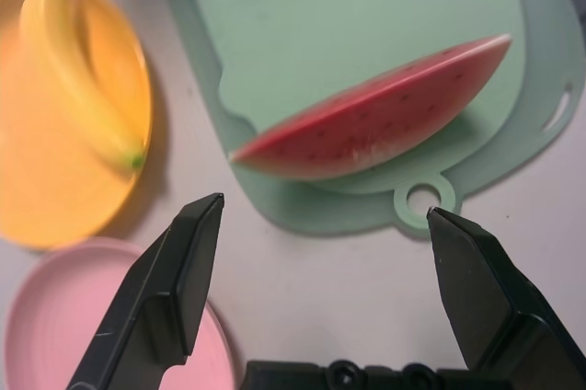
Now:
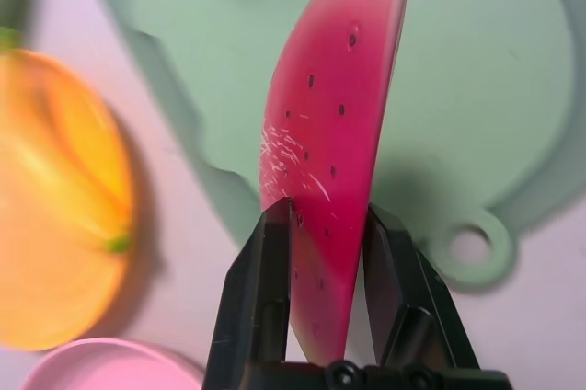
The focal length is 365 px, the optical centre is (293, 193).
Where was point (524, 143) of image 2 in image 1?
[480, 126]
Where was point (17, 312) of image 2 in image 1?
[24, 214]
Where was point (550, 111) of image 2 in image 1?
[503, 104]
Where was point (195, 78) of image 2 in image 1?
[223, 34]
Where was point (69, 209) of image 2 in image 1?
[94, 126]
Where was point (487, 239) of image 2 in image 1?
[439, 197]
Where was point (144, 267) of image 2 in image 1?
[149, 190]
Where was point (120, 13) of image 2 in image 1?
out of view
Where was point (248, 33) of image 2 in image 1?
[276, 3]
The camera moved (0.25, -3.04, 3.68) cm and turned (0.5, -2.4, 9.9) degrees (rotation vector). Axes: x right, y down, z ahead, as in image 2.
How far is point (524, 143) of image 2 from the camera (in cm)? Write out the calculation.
Match in image 1: (480, 126)
Lens distortion: small
With the camera's turn undone = (480, 126) rotated by (-0.5, 2.4, -9.9) degrees = (485, 95)
Parallax in y = 95 - 143 = -48 px
Pixels from centre = 95 - 193 = -98 px
Depth = (focal length × move down - pixels from centre × move ahead) / parallax = (365 × (-3.04) - (-98) × 3.68) / (-48) = (-1109.6 - (-360.64)) / (-48) = -748.96 / (-48) = 15.6 cm
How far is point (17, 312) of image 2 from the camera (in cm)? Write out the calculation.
Match in image 1: (24, 214)
Lens distortion: small
With the camera's turn undone = (24, 214) rotated by (-0.5, 2.4, -9.9) degrees = (54, 260)
Parallax in y = 260 - 312 = -52 px
Pixels from centre = 260 - 193 = 67 px
Depth = (focal length × move down - pixels from centre × move ahead) / parallax = (365 × (-3.04) - 67 × 3.68) / (-52) = (-1109.6 - 246.56) / (-52) = -1356.16 / (-52) = 26.1 cm
